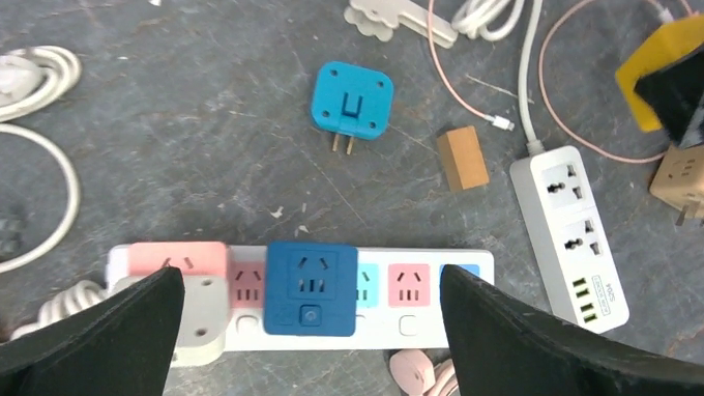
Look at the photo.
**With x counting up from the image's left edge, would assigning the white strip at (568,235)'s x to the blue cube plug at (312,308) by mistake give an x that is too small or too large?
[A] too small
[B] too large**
B

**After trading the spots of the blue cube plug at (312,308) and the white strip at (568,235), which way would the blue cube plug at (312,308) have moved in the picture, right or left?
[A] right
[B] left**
A

